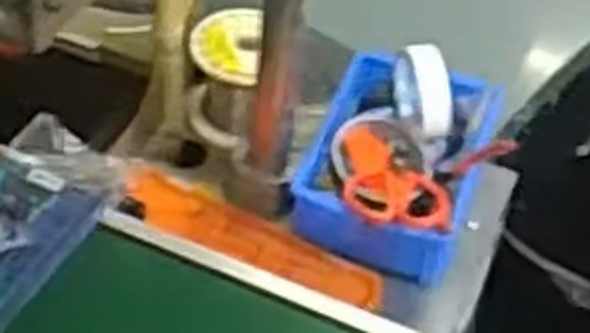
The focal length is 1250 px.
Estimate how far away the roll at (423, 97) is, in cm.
107.7
